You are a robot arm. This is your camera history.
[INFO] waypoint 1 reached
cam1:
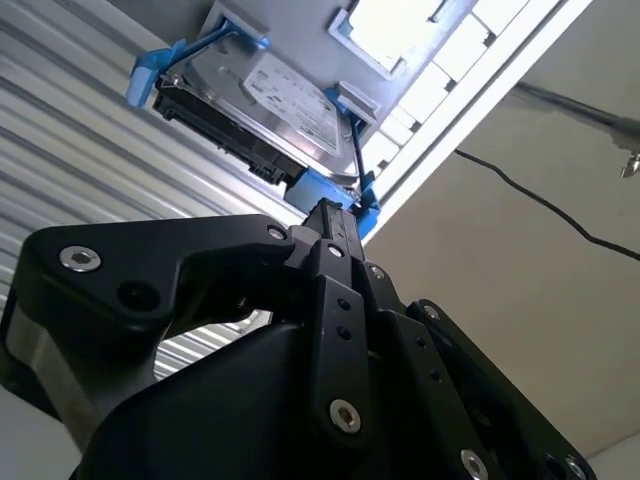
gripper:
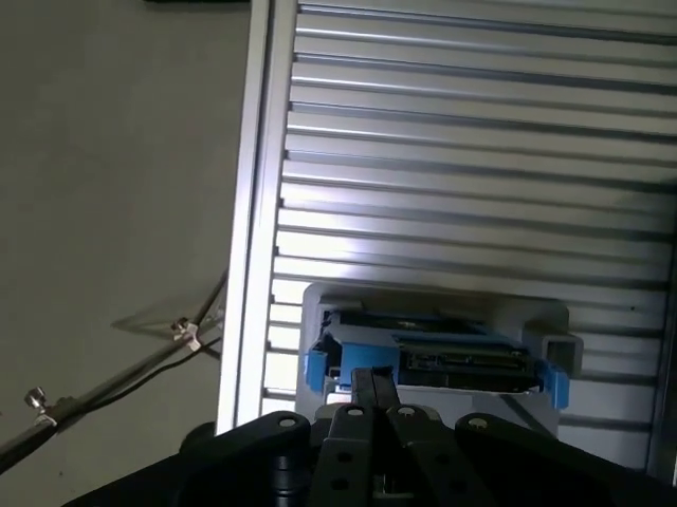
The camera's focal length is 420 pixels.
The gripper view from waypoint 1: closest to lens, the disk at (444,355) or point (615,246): The disk at (444,355).
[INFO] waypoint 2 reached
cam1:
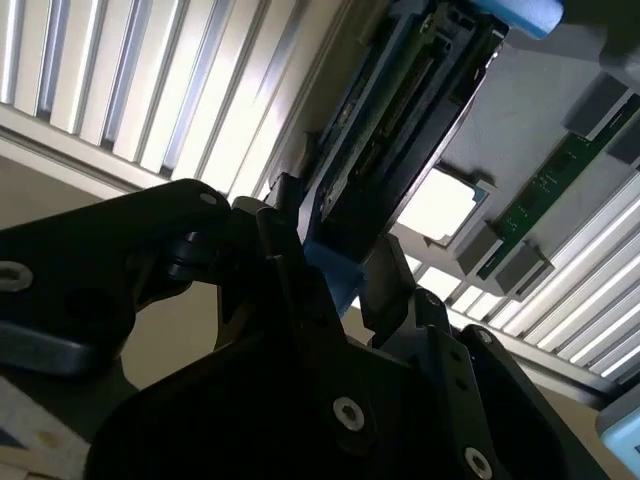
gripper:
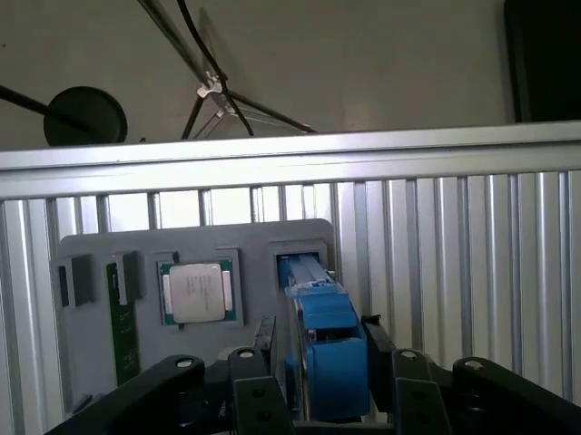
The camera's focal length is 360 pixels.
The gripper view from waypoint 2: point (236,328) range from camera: 269 millimeters.
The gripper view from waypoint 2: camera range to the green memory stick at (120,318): 252 millimeters.
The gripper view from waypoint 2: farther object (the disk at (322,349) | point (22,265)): Point (22,265).
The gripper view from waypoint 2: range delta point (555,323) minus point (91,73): -815 millimeters.
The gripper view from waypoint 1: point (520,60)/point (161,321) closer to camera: Point (520,60).
